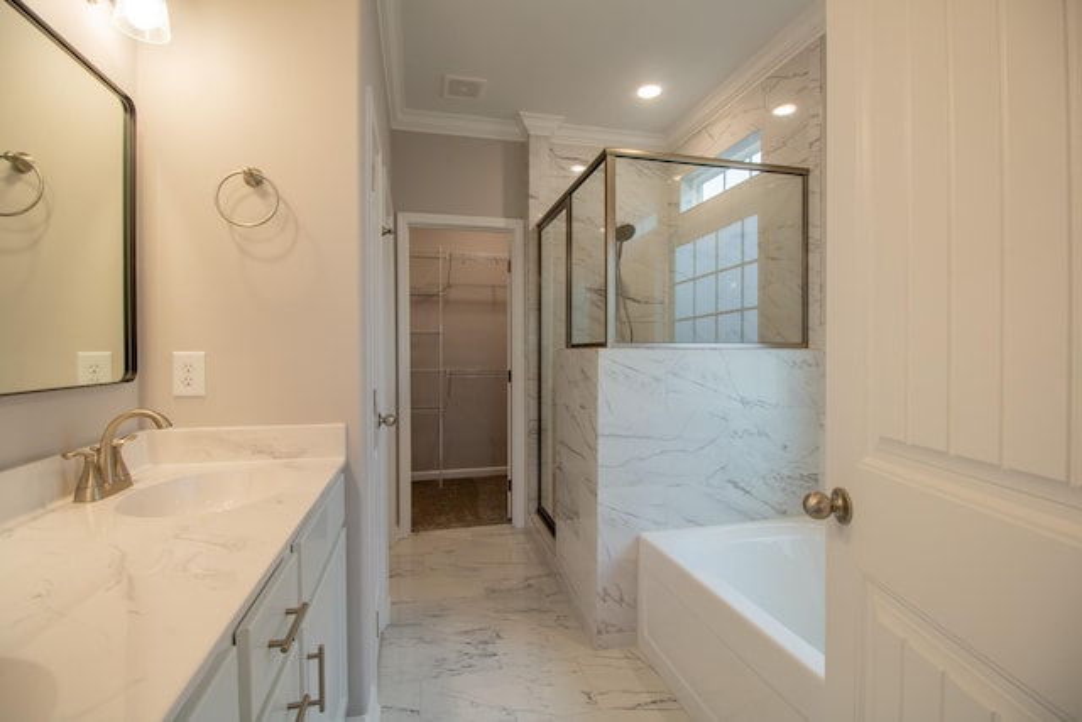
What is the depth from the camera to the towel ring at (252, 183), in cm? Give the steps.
Opposite edges: (213, 198), (281, 198)
Actual size parallel to the image plane: about 19.6 cm
Apparent size = 281 - 213 = 68 px
Focal length: about 470 px
Depth = focal length * actual size / apparent size = 470 * 19.6 / 68 = 135.5 cm
